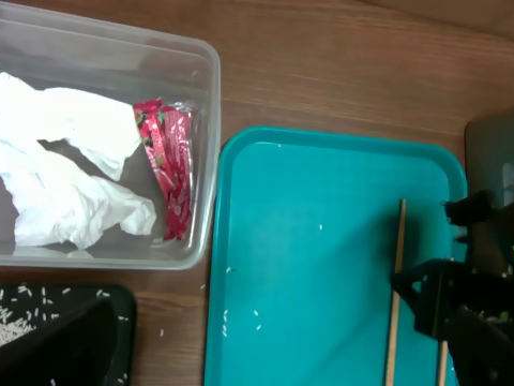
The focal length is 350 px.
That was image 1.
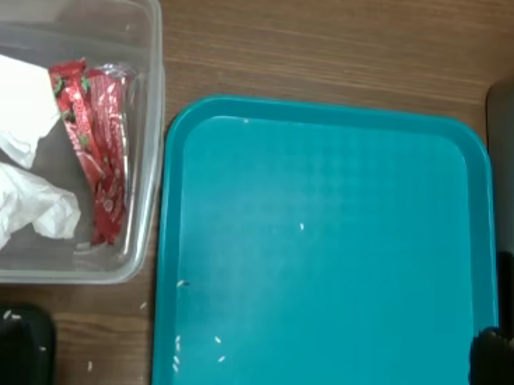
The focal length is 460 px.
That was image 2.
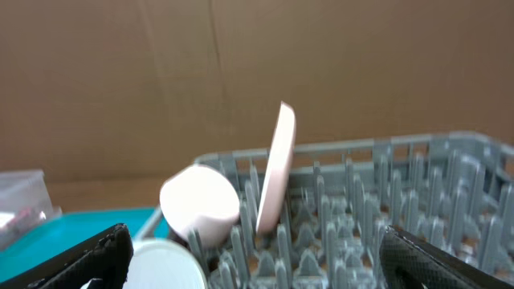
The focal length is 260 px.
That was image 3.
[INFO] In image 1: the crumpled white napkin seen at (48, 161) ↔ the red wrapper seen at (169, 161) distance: 103 millimeters
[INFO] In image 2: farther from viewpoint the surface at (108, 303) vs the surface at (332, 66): The surface at (332, 66)
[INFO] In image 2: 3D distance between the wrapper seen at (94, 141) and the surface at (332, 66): 224 millimeters
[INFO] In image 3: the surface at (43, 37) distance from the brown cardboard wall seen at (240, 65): 486 millimeters
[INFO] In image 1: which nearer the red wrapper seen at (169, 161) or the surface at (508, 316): The surface at (508, 316)
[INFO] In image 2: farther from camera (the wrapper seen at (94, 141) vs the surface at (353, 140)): The surface at (353, 140)
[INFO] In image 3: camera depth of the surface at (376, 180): 472 millimeters
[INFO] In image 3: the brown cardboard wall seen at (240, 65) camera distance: 566 millimeters
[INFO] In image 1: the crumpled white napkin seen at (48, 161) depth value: 324 millimeters
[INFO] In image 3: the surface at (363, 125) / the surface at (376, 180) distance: 150 millimeters
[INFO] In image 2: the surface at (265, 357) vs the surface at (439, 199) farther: The surface at (439, 199)
